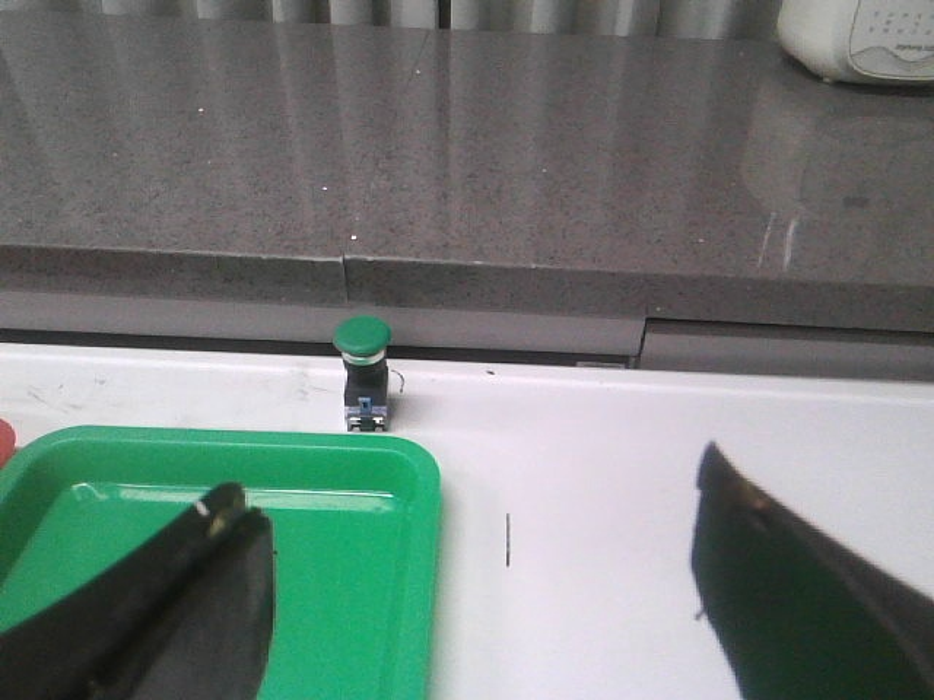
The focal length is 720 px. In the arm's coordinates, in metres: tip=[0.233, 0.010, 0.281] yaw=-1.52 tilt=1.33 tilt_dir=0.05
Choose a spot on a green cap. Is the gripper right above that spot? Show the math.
Green cap: pixel (361, 336)
Going straight down, the gripper lands: below the image
Offset right in the image ~ -0.075 m
Offset up in the image ~ 0.316 m
Image right, in the arm's axes = (cos(yaw), sin(yaw)) = (cos(-1.52), sin(-1.52)) = (0.051, -0.999)
Image up, in the arm's axes = (-sin(yaw), cos(yaw)) = (0.999, 0.051)
Move = offset right * image right + offset up * image up = -0.075 * (0.051, -0.999) + 0.316 * (0.999, 0.051) = (0.312, 0.091) m
Goal = tip + move = (0.233, 0.010) + (0.312, 0.091) = (0.545, 0.101) m
Length of the move = sqrt(0.312**2 + 0.091**2) = 0.325 m
Lined up (within 0.02 m)? 0.325 >= 0.02, so no
